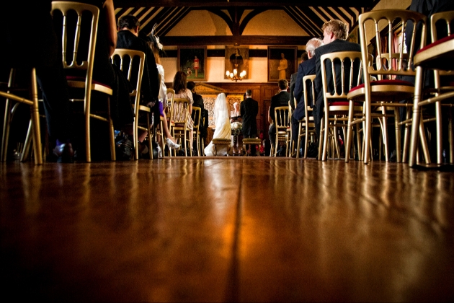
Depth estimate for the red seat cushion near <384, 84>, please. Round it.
Around 296 centimetres.
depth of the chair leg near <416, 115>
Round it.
I'd say 251 centimetres.
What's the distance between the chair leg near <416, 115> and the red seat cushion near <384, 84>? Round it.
I get 50 centimetres.
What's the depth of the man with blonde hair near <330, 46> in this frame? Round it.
Its depth is about 386 centimetres.
